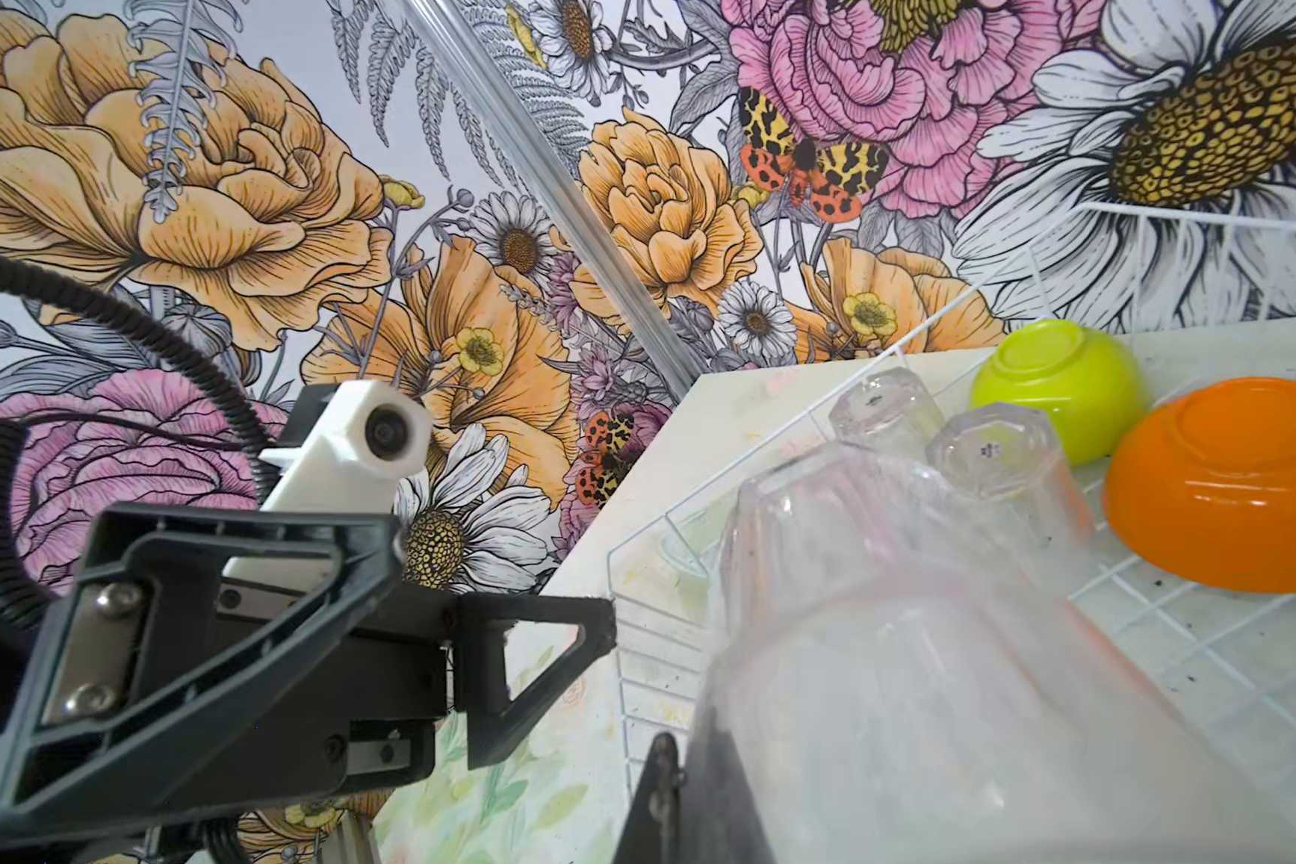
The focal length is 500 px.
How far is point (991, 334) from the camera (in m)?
0.507
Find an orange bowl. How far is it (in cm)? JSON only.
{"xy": [1262, 483], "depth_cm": 23.2}
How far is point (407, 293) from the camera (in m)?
0.609
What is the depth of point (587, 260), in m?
0.748
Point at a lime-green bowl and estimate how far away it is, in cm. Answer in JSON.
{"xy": [1062, 368], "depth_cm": 32.8}
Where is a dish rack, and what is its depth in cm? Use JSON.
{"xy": [1256, 670], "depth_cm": 24.8}
